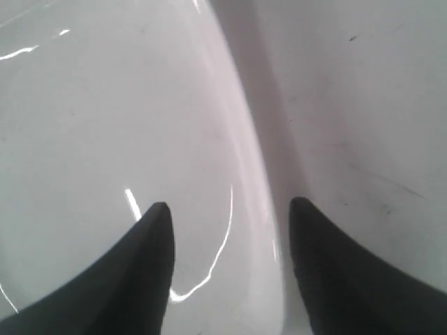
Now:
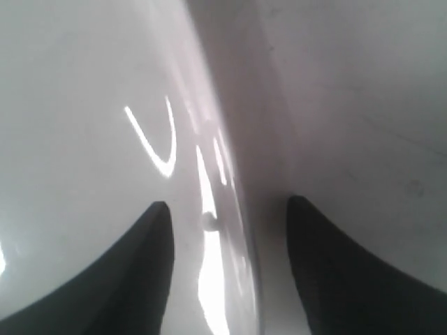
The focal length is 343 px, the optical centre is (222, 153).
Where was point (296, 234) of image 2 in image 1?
on the gripper
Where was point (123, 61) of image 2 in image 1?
[187, 144]
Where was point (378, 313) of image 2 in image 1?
on the gripper
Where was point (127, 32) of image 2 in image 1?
[191, 126]
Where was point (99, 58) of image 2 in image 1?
[171, 142]
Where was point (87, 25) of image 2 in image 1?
[165, 122]
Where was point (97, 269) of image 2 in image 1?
on the gripper
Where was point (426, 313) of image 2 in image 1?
on the gripper
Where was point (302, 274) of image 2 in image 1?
on the gripper
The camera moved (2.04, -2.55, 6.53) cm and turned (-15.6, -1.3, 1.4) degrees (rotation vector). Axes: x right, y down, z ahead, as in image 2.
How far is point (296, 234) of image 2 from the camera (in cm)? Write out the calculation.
Same point in image 1: it moves with the camera, so can't triangulate
Depth by eye ≈ 10.5 cm
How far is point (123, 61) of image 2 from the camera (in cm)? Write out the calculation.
Same point in image 1: (187, 144)
Lens distortion: small
With the camera's turn undone = (187, 144) rotated by (15.6, 1.3, -1.4) degrees = (192, 48)
Disparity in x = 192 - 123 = 69 px
Pixels from centre = 192 - 222 = -30 px
Depth = (focal length · move right - pixels from centre · move ahead) / disparity = (343 · 2.04 - (-30) · 6.53) / 69 = (699.72 - (-195.9)) / 69 = 895.62 / 69 = 13.0 cm
